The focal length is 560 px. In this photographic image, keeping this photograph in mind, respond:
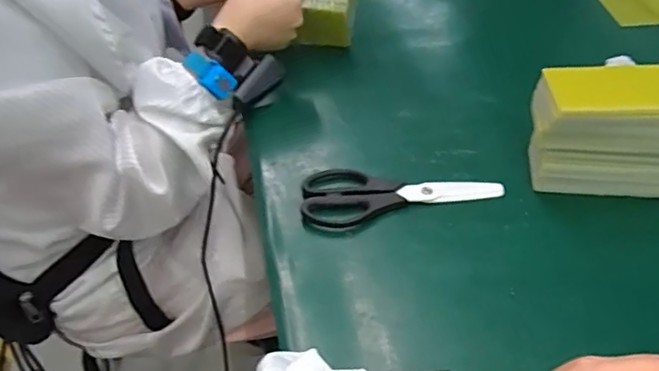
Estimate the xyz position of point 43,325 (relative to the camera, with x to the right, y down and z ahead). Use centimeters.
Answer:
(-34.3, 17.2, 73.8)

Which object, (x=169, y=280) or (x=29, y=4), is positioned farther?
(x=169, y=280)

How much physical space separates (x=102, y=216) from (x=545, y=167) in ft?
1.42

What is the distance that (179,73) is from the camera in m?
0.61

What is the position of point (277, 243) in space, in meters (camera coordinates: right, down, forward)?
(-0.044, 0.053, 0.519)

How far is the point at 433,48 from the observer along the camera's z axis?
0.77 m

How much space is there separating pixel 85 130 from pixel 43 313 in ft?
0.96

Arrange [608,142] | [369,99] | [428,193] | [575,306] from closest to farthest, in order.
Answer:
1. [575,306]
2. [608,142]
3. [428,193]
4. [369,99]

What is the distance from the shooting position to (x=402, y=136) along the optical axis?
0.62 meters

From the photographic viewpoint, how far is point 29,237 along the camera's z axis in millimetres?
654

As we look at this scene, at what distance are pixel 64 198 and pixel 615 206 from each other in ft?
1.74

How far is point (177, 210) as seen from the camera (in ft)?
2.21

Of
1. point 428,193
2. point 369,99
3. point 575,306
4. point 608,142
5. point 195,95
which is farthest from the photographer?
point 369,99

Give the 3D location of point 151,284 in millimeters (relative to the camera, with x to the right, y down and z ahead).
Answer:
(-212, 122, 718)

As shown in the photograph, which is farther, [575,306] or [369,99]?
[369,99]

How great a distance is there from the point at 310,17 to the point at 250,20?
0.09 meters

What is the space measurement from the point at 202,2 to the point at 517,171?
1.609 ft

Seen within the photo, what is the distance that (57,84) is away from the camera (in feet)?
1.69

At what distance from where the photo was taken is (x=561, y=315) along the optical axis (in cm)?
42.8

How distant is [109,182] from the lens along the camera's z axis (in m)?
0.56

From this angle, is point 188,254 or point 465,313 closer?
point 465,313

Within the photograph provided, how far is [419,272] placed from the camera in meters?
0.48

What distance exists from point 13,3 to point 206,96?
0.603 feet
